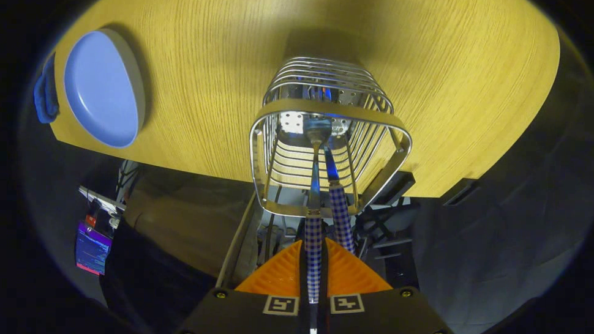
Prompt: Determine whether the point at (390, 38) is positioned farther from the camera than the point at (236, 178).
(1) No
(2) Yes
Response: (1) No

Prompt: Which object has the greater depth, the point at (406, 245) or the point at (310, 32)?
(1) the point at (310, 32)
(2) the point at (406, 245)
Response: (2) the point at (406, 245)

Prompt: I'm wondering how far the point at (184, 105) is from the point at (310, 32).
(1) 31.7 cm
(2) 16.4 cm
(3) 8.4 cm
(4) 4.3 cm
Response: (2) 16.4 cm

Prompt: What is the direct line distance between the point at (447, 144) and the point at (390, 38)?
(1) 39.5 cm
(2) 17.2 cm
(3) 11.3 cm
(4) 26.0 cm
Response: (2) 17.2 cm

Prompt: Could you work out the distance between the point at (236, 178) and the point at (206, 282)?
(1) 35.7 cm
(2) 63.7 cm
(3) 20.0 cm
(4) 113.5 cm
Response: (3) 20.0 cm

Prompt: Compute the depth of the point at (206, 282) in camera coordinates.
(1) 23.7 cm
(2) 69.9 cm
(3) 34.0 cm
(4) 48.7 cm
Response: (1) 23.7 cm

